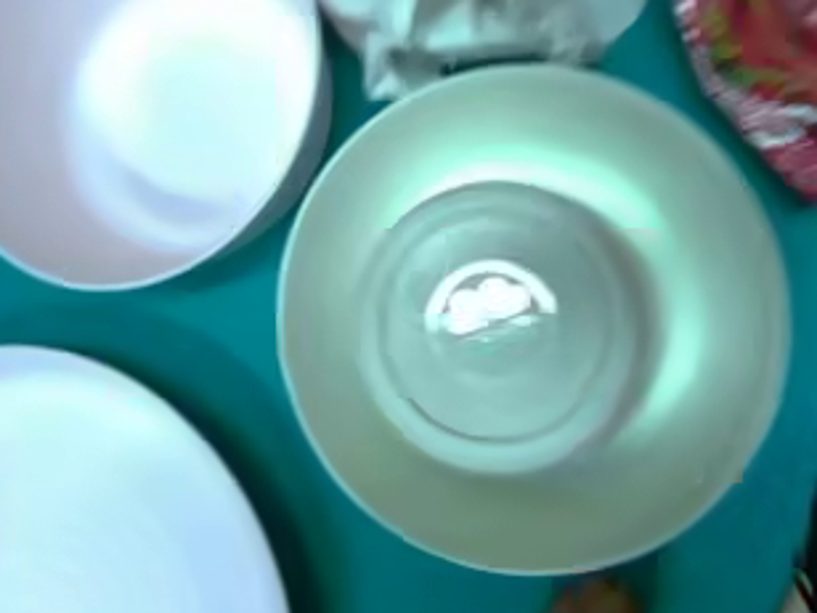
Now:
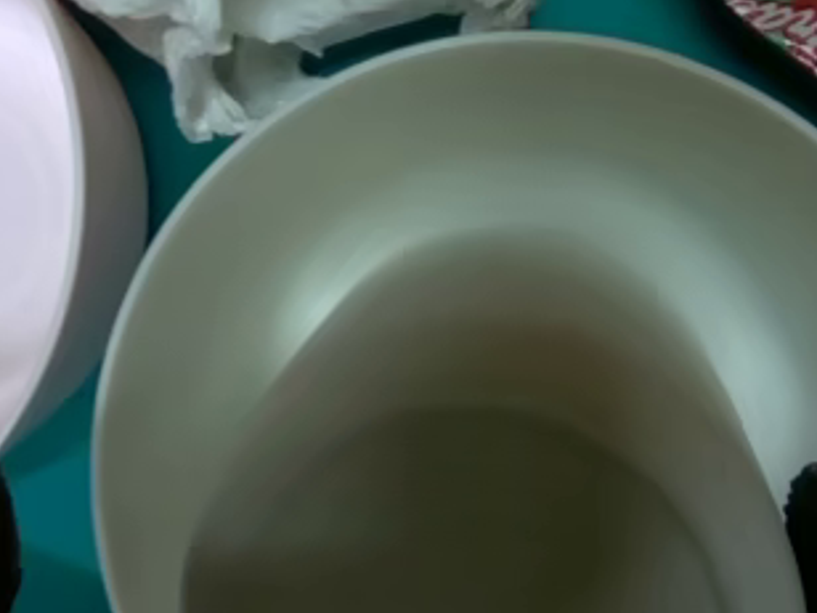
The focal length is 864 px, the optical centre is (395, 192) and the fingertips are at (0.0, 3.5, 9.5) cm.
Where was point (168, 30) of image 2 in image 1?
[371, 31]
